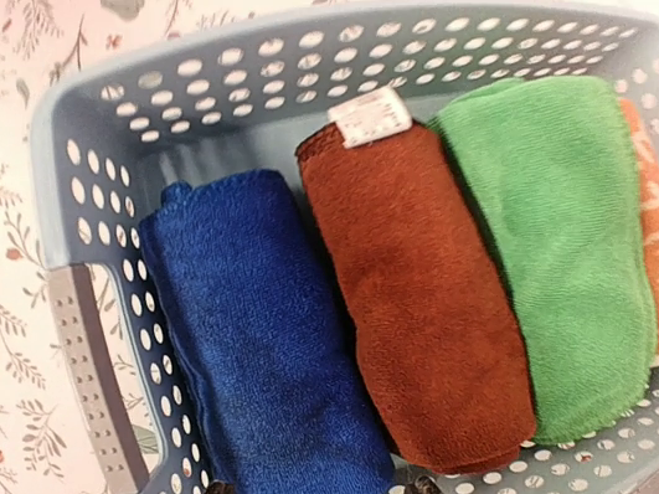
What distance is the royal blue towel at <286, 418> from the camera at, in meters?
Approx. 0.153 m
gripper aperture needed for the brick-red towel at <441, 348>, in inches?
Approx. 2.3 in
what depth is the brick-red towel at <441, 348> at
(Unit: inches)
Approx. 5.9 in
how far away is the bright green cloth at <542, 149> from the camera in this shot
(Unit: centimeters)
Approx. 13.3 cm
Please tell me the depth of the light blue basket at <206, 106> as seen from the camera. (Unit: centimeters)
Approx. 16.3 cm
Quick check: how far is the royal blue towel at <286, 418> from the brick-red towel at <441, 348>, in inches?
Approx. 2.5 in
